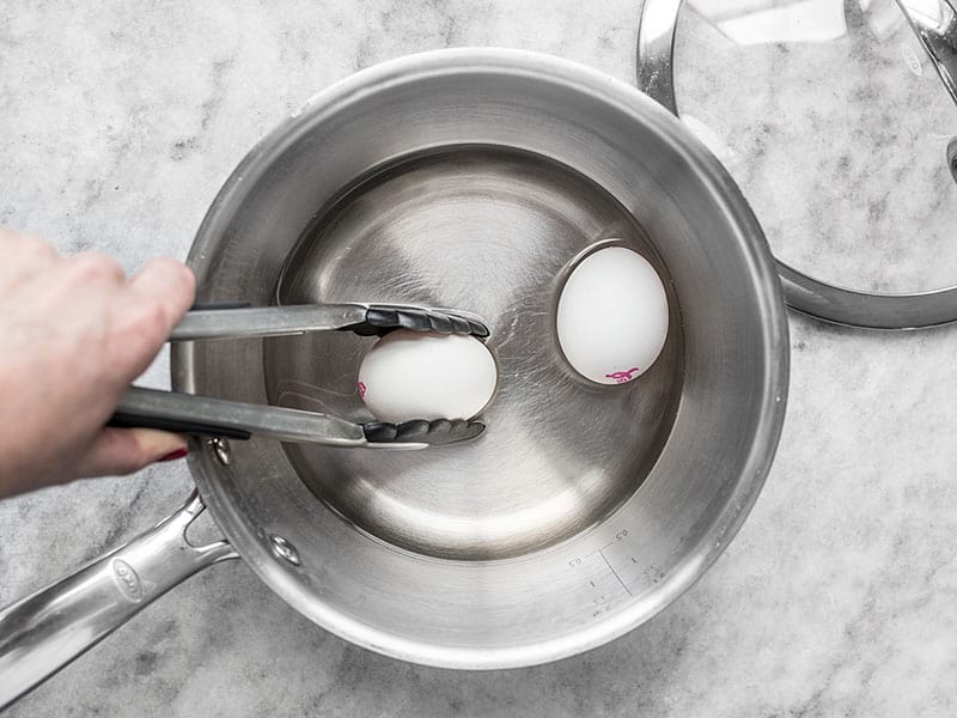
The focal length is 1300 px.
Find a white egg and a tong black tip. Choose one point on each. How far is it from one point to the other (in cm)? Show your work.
White egg: at (427, 376), depth: about 50.6 cm
Tong black tip: at (416, 321), depth: about 49.7 cm
Gap in the image plane: about 2.1 cm
Depth gap = 50.6 - 49.7 = 0.9 cm
Distance = sqrt(gap in the image plane^2 + depth gap^2) = sqrt(2.1^2 + 0.9^2) = 2.3 cm
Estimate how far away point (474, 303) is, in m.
0.553
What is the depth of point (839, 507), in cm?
56.5
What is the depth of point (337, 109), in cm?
47.7
